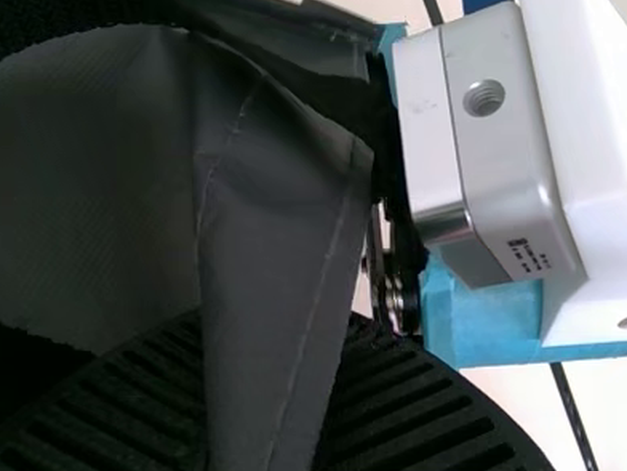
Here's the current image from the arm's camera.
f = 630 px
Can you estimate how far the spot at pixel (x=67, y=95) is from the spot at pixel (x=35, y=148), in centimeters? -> 3.2 cm
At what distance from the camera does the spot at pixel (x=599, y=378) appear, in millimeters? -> 589 mm
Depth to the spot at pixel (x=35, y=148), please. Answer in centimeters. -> 28.5 cm
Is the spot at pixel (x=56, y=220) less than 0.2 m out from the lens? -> no
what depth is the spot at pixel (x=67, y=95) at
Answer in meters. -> 0.300 m
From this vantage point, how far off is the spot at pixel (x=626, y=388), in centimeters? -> 61.1 cm
